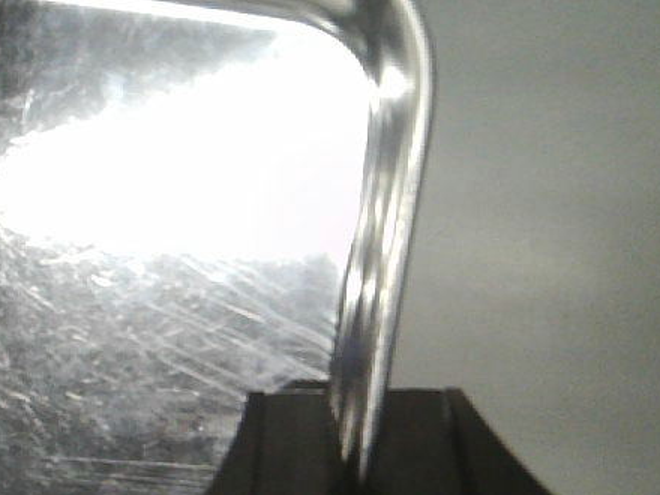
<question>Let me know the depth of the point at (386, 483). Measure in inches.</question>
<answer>4</answer>
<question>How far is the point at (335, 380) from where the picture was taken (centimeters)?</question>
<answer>14</answer>
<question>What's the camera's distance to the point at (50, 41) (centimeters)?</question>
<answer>16</answer>
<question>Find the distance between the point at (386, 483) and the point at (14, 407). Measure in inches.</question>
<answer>4</answer>
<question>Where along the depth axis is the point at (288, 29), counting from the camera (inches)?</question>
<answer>6</answer>
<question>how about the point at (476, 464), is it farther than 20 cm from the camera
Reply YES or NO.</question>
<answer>NO</answer>
